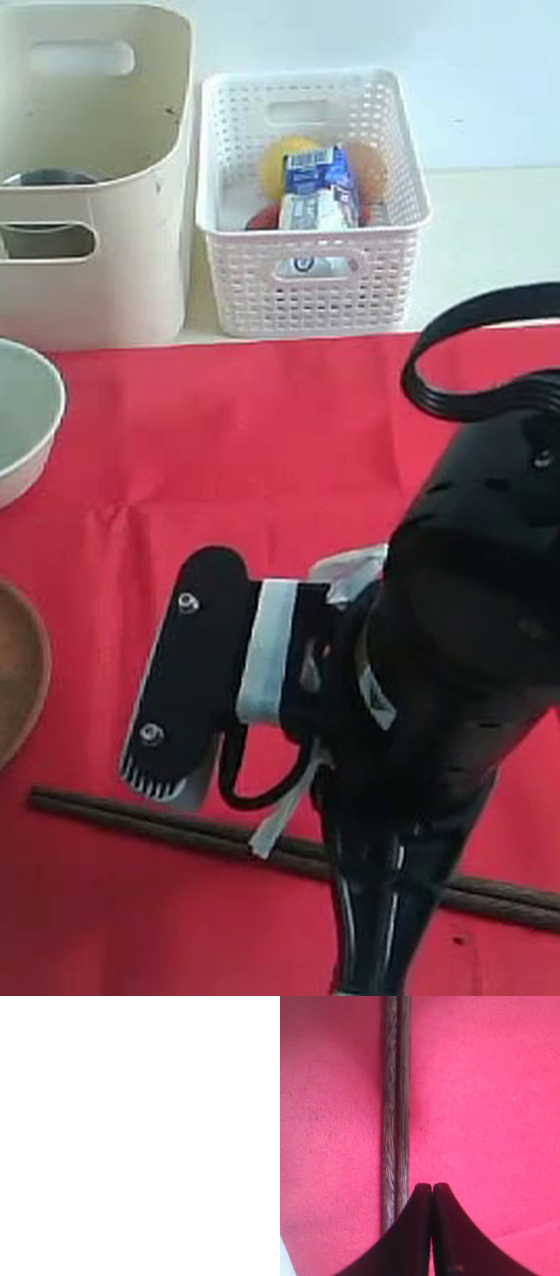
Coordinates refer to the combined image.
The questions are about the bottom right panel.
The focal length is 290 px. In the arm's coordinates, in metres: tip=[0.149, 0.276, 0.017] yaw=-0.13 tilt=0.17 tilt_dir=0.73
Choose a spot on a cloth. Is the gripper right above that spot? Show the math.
Cloth: at (507, 1101)
Spot straight below the gripper: (420, 1165)
Error right in the image ≈ 0.048 m
Error up in the image ≈ 0.035 m
Image right, in the arm's axes = (cos(yaw), sin(yaw)) = (cos(-0.13), sin(-0.13)) = (0.992, -0.130)
Image up, in the arm's axes = (-sin(yaw), cos(yaw)) = (0.130, 0.992)
Move = error right · image right + error up · image up = 0.048 · (0.992, -0.130) + 0.035 · (0.130, 0.992) = (0.052, 0.028) m
Goal = tip + move = (0.149, 0.276) + (0.052, 0.028) = (0.201, 0.304) m
Distance to move = √(0.052² + 0.028²) = 0.059 m
Lined up (within 0.02 m)? 0.059 ≥ 0.02, so no
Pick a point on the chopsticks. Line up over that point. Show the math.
Chopsticks: at (395, 1101)
Spot straight below the gripper: (420, 1165)
Error right in the image ≈ -0.014 m
Error up in the image ≈ 0.036 m
Image right, in the arm's axes = (cos(yaw), sin(yaw)) = (cos(-0.13), sin(-0.13)) = (0.992, -0.130)
Image up, in the arm's axes = (-sin(yaw), cos(yaw)) = (0.130, 0.992)
Move = error right · image right + error up · image up = -0.014 · (0.992, -0.130) + 0.036 · (0.130, 0.992) = (-0.009, 0.038) m
Goal = tip + move = (0.149, 0.276) + (-0.009, 0.038) = (0.140, 0.314) m
Distance to move = √((-0.009)² + 0.038²) = 0.039 m
Already lined up (within 0.02 m)? 0.039 ≥ 0.02, so no
